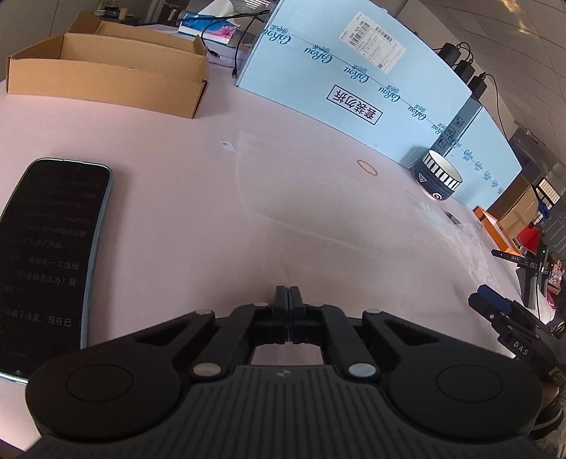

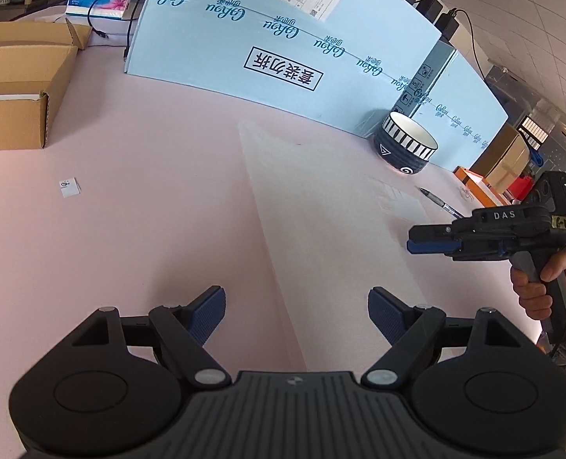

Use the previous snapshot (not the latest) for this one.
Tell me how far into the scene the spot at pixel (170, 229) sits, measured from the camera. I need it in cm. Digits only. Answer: 16.9
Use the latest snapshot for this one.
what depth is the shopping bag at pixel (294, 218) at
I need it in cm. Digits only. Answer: 27.1
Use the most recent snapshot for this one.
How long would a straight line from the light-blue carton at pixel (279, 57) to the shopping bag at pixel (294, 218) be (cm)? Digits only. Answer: 28.1
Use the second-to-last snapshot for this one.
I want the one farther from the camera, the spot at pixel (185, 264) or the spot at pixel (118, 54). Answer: spot at pixel (118, 54)
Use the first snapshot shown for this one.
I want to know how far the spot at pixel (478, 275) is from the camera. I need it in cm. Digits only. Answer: 40.8
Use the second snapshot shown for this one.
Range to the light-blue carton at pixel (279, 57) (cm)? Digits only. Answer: 39.5
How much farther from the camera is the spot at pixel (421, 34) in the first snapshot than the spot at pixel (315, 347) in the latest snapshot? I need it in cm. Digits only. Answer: 293.4
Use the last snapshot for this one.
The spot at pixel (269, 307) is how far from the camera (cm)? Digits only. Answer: 19.0
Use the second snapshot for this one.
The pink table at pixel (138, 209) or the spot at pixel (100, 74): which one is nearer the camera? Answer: pink table at pixel (138, 209)
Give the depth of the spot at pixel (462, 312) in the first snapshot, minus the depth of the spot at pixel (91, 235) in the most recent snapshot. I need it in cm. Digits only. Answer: 12.5
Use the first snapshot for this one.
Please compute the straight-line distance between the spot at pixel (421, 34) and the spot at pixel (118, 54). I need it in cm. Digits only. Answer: 491.2
